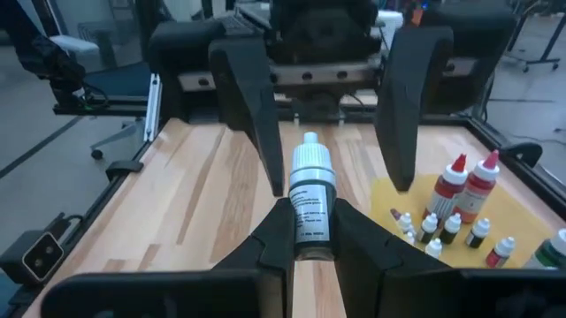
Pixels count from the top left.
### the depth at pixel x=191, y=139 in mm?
About 623 millimeters.

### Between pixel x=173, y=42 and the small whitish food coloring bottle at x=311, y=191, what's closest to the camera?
The small whitish food coloring bottle at x=311, y=191.

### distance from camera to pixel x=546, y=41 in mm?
About 3743 millimeters.

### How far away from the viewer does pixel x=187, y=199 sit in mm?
About 469 millimeters.

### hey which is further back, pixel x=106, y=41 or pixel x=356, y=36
Pixel x=106, y=41.

